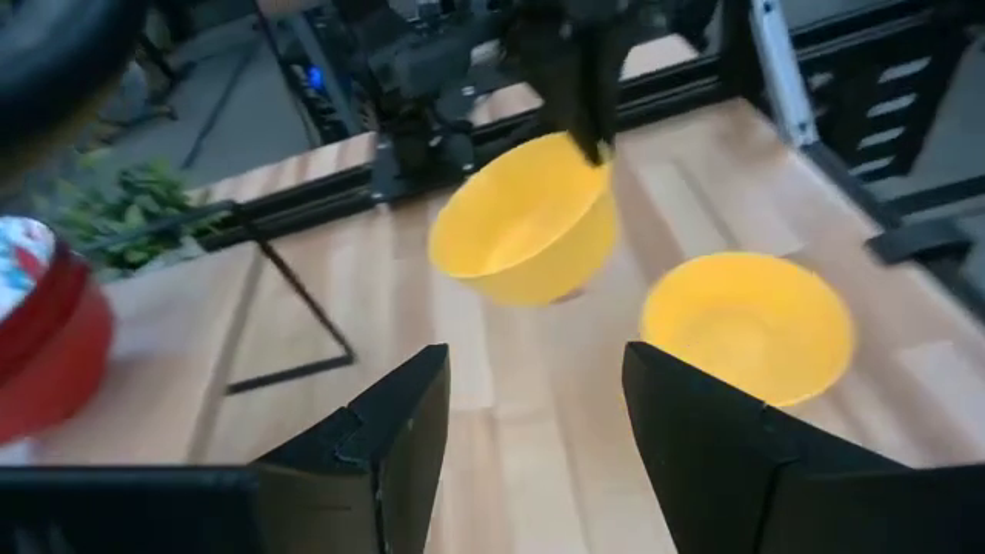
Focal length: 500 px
My fingers vs the yellow bowl seen at (747, 316): how far apart, left to right in centimetres? 16.9 to the right
what's the forward distance to the yellow bowl seen at (747, 316) from the fingertips along the tool axis
[centimetres] Just the number. 23.0
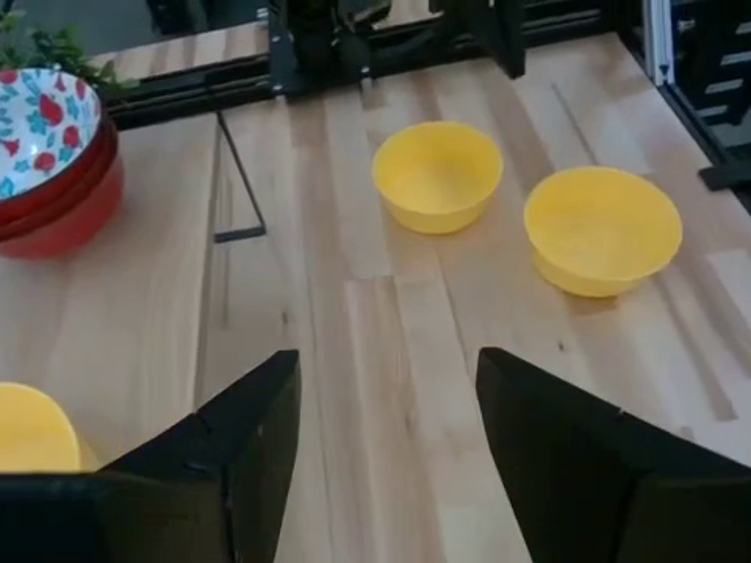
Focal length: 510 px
My fingers vs the yellow mini bowl seen at (435, 164): how far apart, left to right in centimetres? 7.8 to the right
what's the forward distance to the yellow mini bowl seen at (435, 164) from the fingertips along the tool axis
[centimetres] Just the number. 42.9
